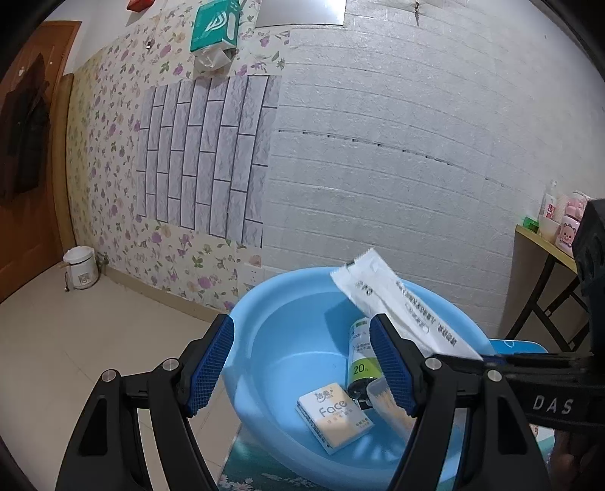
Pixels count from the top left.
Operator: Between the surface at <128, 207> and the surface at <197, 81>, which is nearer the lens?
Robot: surface at <197, 81>
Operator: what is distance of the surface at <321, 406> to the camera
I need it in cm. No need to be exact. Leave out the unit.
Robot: 18
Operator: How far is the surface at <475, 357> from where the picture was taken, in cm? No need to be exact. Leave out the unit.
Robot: 11
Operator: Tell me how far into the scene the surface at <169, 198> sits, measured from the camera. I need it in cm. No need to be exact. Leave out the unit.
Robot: 82
